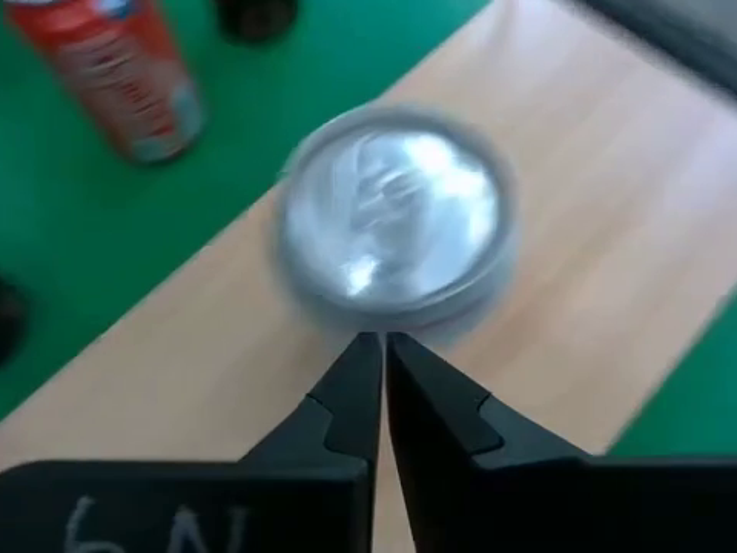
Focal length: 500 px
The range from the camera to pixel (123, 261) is 29.1 centimetres.
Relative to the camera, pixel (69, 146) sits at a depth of 31.8 centimetres.
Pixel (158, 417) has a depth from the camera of 21.9 centimetres.
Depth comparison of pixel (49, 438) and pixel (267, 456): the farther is pixel (49, 438).
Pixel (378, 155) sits 12.8 centimetres from the camera.
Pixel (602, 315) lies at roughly 23.6 centimetres from the camera.
